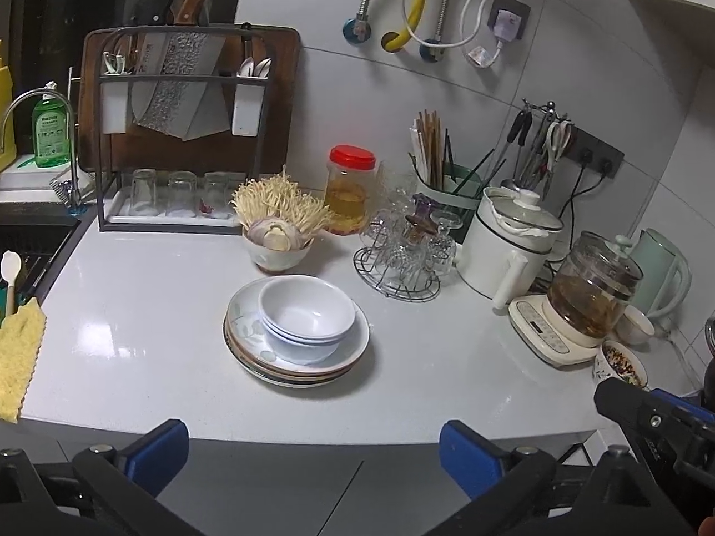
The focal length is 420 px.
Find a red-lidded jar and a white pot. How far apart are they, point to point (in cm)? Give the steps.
Red-lidded jar: at (348, 188), depth ≈ 80.5 cm
White pot: at (509, 240), depth ≈ 70.1 cm
Offset across the image ≈ 31.6 cm
Depth offset = 80.5 − 70.1 = 10.4 cm
Straight-line distance = √(offset across the image² + depth offset²) = √(31.6² + 10.4²) = 33.3 cm
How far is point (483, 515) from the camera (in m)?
0.07
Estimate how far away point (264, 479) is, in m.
0.51
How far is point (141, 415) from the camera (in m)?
0.44
